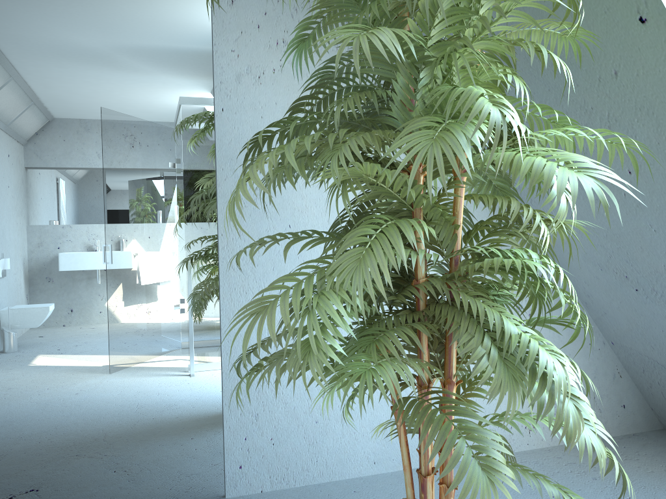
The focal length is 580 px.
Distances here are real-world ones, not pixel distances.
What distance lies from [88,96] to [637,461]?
275 centimetres

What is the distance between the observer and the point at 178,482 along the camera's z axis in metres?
2.25

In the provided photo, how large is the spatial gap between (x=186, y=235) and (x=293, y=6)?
1.02m

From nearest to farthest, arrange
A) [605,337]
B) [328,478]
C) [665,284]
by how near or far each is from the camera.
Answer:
[665,284]
[328,478]
[605,337]

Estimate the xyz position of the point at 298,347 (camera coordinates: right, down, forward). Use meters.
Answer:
(-0.06, 0.18, 1.05)

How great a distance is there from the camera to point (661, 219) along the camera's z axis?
201 cm

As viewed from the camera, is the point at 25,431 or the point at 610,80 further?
the point at 25,431

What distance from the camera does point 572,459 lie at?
8.54ft

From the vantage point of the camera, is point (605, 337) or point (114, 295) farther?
point (605, 337)

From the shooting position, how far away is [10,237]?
6.76ft

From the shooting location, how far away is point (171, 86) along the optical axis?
2219 millimetres

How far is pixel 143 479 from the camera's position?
221 centimetres

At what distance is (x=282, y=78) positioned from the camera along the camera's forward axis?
2332 millimetres

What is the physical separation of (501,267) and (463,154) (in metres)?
0.42

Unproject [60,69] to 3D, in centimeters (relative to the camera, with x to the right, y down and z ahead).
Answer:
(-99, -66, 210)

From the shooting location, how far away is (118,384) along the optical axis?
2.18m

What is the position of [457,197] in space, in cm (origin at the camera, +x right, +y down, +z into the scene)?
(29, -12, 133)

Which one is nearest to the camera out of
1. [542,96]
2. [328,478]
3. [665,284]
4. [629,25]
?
[629,25]

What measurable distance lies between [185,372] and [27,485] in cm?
67

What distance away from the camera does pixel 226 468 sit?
2.29 metres

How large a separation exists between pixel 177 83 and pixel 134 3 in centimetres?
33

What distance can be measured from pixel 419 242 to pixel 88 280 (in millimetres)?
1393

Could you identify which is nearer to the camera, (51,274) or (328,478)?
(51,274)
